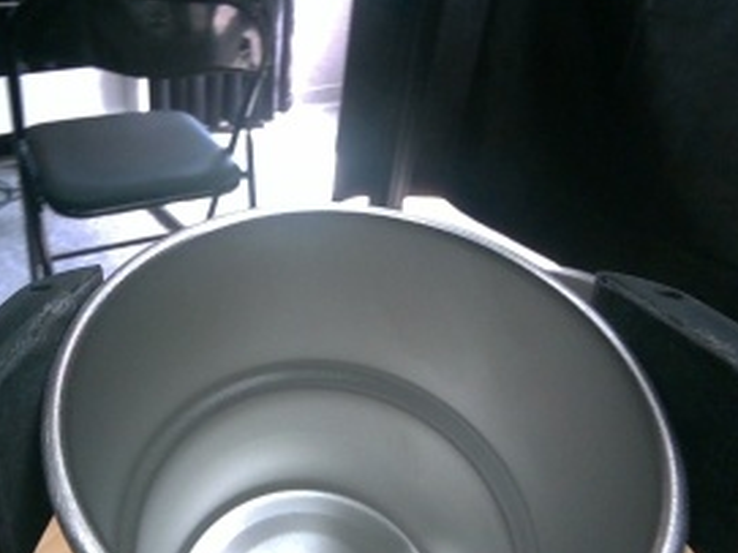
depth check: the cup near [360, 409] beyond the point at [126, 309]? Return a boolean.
True

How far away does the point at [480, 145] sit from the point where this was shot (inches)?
63.1 inches

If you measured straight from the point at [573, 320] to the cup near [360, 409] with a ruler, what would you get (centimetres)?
4.5 centimetres

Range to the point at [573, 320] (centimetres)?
8.7 centimetres

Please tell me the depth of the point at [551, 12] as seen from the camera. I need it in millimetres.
1378 millimetres

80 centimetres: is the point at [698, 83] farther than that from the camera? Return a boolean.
True

